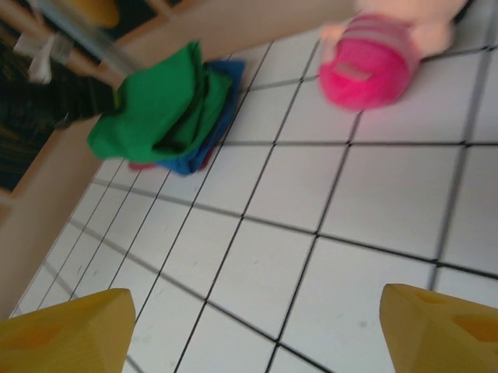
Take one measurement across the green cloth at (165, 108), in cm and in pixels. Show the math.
Real size: about 18.4 cm
Endpoints: (114, 156), (210, 68)
Size in pixels = sqrt((210 - 114)^2 + (156 - 68)^2) = 130 px
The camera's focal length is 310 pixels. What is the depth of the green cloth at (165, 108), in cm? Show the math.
Depth = focal length * real size / size in pixels = 310 * 18.4 / 130 = 43.9 cm
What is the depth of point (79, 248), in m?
0.579
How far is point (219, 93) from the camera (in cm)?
41.3
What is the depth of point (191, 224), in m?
0.406
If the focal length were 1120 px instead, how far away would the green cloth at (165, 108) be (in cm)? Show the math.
Depth = focal length * real size / size in pixels = 1120 * 18.4 / 130 = 158.5 cm
